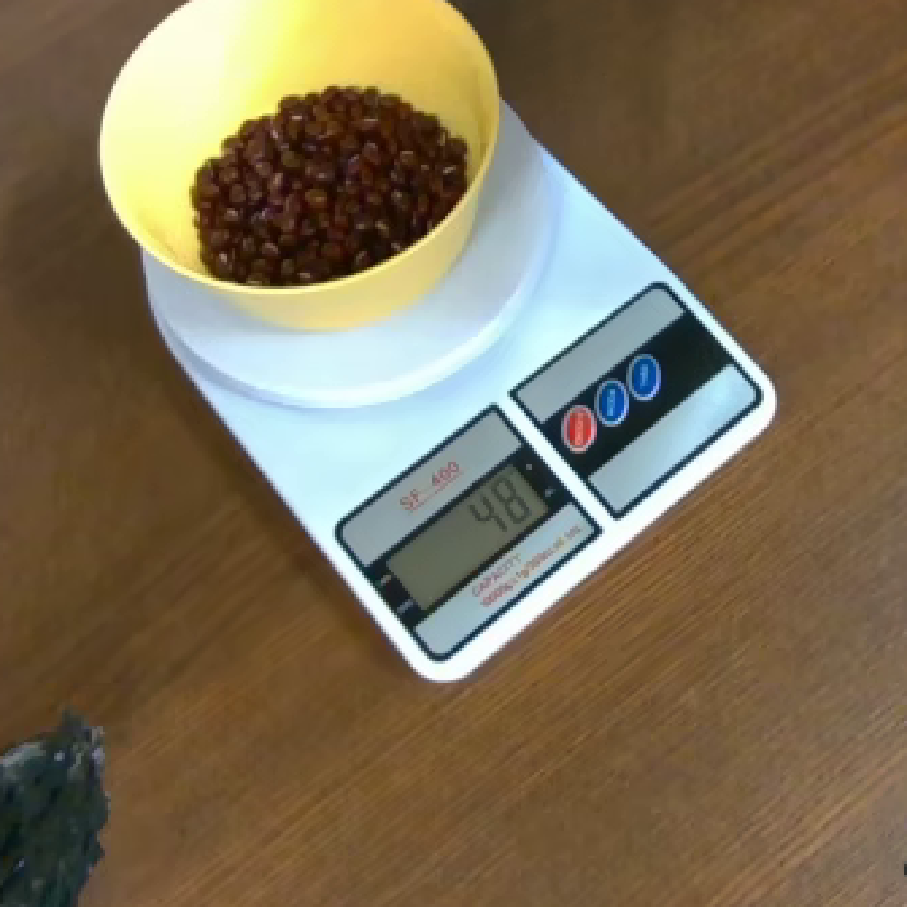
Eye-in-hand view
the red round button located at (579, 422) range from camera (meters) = 0.293
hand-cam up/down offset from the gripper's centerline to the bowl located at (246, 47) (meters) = 0.074 up
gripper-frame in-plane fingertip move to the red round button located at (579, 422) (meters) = 0.019 right, 0.040 down
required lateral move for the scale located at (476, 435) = left
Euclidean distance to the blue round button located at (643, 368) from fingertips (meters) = 0.219
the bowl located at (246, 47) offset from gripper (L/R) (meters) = 0.092 left
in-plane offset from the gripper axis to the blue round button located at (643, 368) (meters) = 0.041 right, 0.025 down
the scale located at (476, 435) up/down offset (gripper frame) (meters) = 0.043 down
